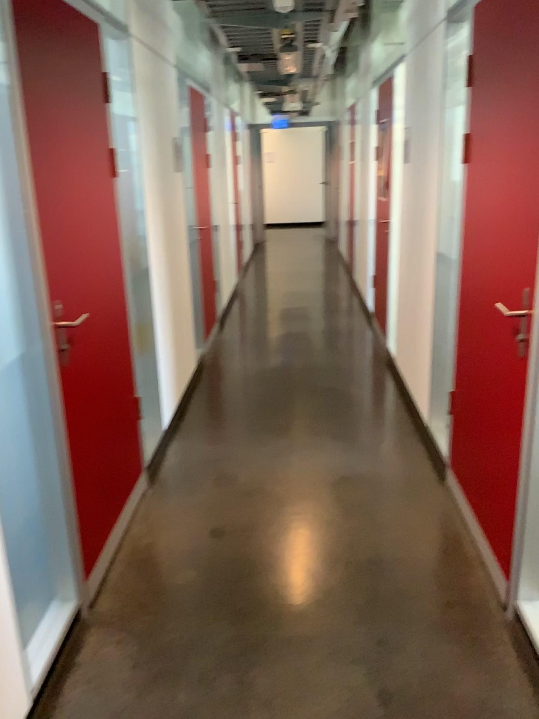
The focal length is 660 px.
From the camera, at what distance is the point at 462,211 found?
103 inches

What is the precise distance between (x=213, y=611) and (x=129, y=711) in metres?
0.50

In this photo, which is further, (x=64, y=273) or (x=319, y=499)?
(x=319, y=499)

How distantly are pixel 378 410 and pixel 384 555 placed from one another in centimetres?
164

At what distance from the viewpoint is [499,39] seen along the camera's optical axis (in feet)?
7.48

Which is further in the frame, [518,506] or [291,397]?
[291,397]

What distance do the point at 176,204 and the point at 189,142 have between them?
760 mm

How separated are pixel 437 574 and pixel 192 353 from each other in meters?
2.62

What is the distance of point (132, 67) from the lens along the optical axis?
3.06 m

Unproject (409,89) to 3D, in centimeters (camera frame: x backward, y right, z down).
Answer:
(-416, 87, -168)

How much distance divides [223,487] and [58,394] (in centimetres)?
140

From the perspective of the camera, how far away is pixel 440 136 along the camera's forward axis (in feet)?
11.1

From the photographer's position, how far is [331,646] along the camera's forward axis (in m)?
2.22

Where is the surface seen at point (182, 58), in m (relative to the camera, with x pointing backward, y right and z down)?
(-4.38, -0.57, -1.99)

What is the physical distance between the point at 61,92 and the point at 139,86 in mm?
1120

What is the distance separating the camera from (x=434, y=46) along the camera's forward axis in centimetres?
352

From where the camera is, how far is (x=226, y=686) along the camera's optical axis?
2.06 m

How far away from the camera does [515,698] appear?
6.51 feet

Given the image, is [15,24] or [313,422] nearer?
[15,24]

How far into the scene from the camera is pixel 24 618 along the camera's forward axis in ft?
6.21

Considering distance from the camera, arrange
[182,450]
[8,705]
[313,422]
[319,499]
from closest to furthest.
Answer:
[8,705]
[319,499]
[182,450]
[313,422]

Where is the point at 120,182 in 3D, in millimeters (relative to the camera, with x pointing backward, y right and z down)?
(-2881, -649, -768)

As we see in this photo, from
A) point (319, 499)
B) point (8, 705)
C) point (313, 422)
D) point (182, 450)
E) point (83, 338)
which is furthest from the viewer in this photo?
point (313, 422)
